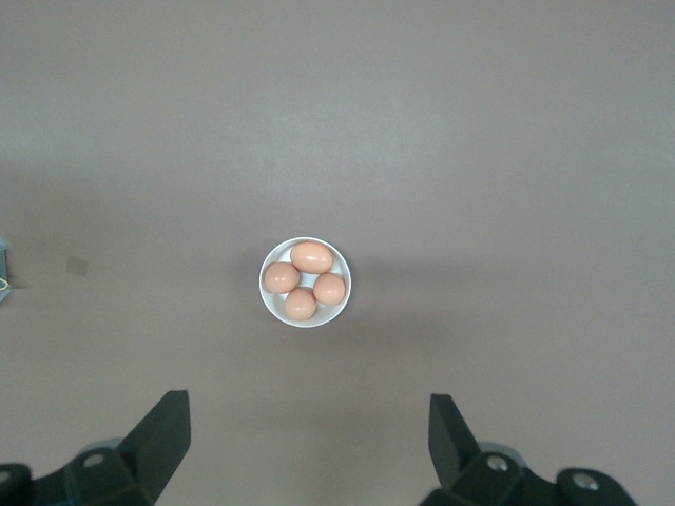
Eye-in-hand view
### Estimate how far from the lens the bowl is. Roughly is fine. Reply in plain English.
Along the camera's viewing axis, the bowl is 57 cm out.

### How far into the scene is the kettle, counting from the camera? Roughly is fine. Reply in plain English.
This photo doesn't show any kettle.

